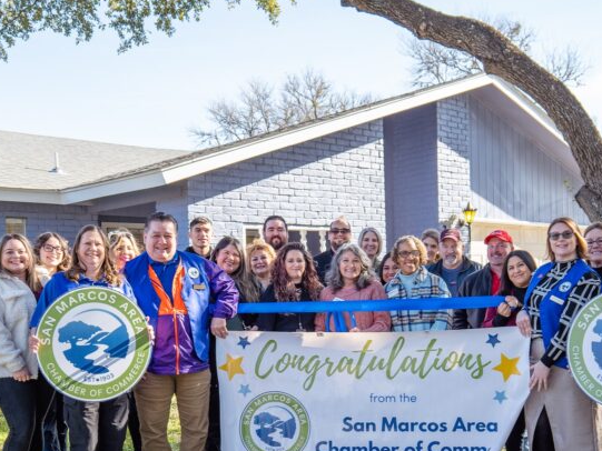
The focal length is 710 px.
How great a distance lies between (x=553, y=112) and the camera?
9121mm

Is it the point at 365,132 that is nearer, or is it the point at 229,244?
the point at 229,244

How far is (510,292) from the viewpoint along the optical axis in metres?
5.16

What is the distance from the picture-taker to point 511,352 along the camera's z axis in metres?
5.02

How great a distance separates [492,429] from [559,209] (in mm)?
12659

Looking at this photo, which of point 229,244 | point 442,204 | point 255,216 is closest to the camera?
point 229,244

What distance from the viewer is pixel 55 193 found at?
38.1ft

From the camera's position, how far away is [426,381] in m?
5.12

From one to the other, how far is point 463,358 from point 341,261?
116 centimetres

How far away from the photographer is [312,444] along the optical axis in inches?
203

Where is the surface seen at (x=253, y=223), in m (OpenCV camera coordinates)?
(-0.76, -0.02, 11.17)

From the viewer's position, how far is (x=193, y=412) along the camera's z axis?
5.01m

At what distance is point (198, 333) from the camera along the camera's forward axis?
16.4 ft

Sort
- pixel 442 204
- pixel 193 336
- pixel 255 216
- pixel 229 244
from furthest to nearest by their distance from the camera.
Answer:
pixel 442 204 > pixel 255 216 > pixel 229 244 > pixel 193 336

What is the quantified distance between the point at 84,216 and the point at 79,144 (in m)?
4.27

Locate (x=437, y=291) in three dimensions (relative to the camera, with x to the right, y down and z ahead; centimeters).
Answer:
(103, 51, 540)

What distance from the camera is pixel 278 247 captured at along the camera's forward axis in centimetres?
676

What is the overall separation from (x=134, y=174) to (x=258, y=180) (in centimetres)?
199

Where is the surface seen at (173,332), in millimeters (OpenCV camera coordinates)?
(-893, 750, 4889)

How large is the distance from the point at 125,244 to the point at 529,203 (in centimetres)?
1219

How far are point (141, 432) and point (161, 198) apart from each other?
6224mm

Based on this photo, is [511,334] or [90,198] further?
[90,198]

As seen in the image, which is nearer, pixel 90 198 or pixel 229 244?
pixel 229 244
